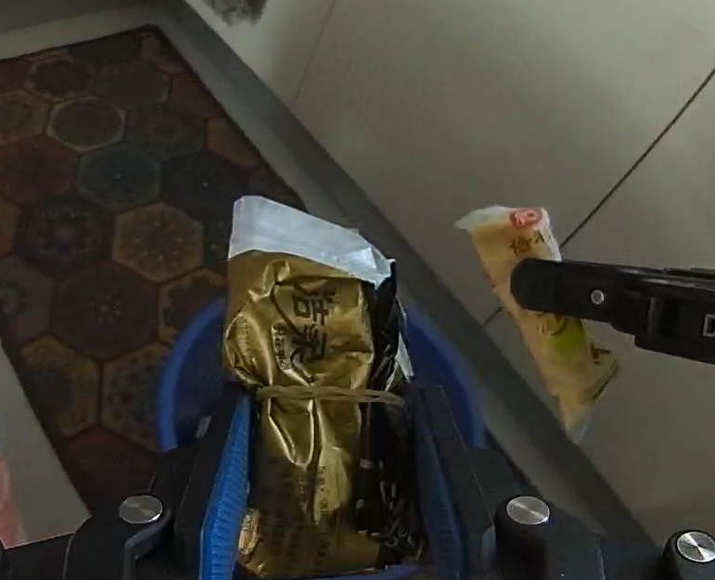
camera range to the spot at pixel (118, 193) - 74.5 centimetres
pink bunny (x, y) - Not in frame
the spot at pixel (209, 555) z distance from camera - 6.9 centimetres
